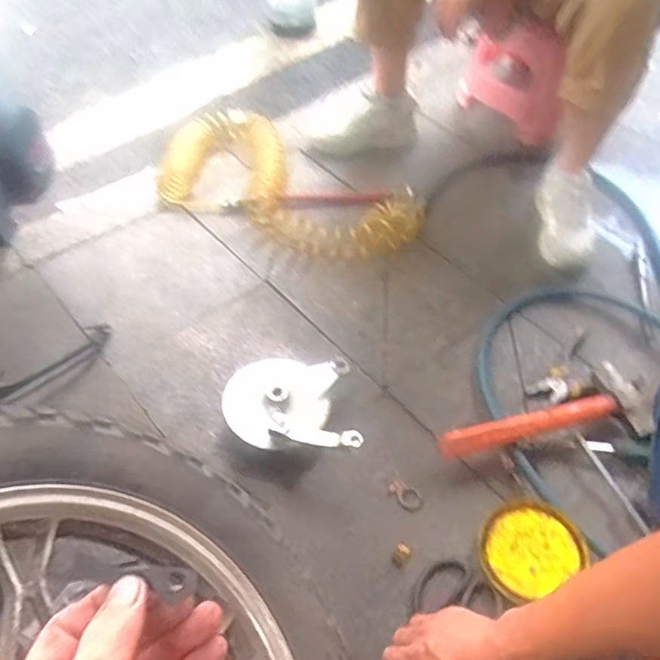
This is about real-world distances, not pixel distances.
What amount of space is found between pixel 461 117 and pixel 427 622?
1.062 metres

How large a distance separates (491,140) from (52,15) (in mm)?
1257

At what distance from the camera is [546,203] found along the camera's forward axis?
43.30 inches

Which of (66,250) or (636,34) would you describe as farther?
(66,250)

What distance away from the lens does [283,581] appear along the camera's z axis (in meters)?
0.569

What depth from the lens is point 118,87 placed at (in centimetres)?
140.9

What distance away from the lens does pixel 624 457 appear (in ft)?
2.627

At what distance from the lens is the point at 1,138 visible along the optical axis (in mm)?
759

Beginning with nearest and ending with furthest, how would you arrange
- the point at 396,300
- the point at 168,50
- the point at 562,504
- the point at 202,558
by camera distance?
the point at 202,558 → the point at 562,504 → the point at 396,300 → the point at 168,50

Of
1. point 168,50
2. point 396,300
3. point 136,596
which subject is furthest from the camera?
point 168,50

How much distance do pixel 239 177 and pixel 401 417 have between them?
63.2 cm

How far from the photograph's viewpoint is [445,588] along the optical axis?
68.8 centimetres

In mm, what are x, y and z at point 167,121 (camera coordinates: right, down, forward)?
(-373, -478, 1324)

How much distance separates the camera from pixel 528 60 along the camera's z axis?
1.119 metres

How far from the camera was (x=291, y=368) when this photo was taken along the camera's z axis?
0.837m

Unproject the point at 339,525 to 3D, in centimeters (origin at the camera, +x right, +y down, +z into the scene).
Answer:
(1.2, 24.8, 73.5)

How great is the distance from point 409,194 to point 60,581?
89.3 cm

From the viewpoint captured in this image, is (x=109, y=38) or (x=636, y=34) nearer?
(x=636, y=34)

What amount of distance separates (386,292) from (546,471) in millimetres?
387

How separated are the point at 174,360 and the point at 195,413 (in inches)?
4.13

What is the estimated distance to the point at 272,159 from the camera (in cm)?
117.0

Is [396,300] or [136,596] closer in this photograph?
[136,596]

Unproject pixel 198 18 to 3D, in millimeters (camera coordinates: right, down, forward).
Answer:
(-361, -852, 1581)
